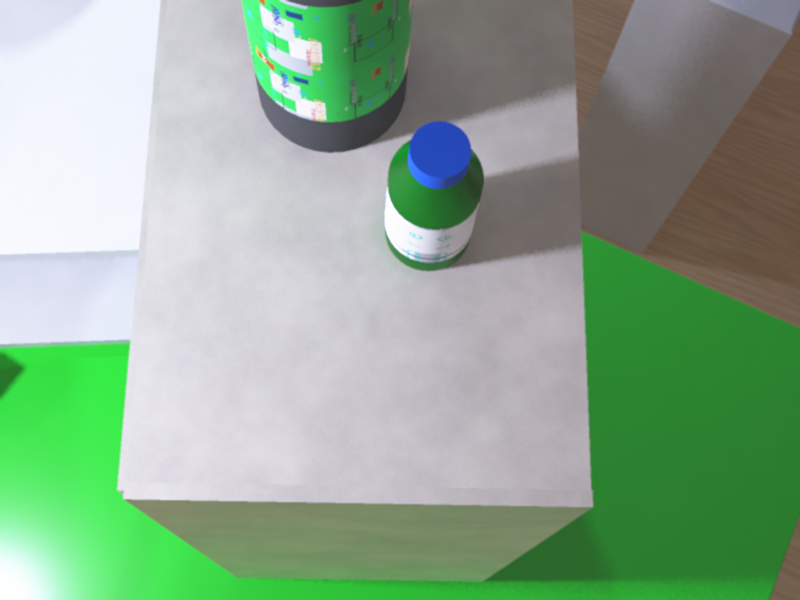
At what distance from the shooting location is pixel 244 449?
0.612 m

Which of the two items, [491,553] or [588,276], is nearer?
[491,553]

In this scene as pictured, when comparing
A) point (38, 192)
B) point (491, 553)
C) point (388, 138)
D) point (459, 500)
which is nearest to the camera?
point (459, 500)

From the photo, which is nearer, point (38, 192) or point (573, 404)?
point (573, 404)

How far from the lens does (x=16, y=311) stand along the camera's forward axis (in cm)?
121.4

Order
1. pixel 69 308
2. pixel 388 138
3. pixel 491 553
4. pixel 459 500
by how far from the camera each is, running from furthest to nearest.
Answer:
pixel 69 308, pixel 491 553, pixel 388 138, pixel 459 500

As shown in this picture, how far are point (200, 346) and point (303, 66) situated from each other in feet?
0.541

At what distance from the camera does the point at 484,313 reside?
0.639m

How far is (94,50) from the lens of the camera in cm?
101.0

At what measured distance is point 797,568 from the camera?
6.789ft

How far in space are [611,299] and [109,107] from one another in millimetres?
576

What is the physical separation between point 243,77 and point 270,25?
5.25 inches

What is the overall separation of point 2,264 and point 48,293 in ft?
0.201

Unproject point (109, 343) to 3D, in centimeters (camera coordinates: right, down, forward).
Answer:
(-31.0, 4.7, 122.0)

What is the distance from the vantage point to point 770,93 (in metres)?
2.362

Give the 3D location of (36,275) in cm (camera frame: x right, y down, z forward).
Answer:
(-39.1, -2.6, 122.7)

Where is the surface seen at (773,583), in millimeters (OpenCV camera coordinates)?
(382, 290, 1168)

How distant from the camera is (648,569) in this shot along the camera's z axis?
3.832 ft

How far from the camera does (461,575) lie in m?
1.084

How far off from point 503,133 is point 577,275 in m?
0.097

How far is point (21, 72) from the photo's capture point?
39.41 inches

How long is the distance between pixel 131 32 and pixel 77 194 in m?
0.160

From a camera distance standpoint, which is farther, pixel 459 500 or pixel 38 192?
pixel 38 192
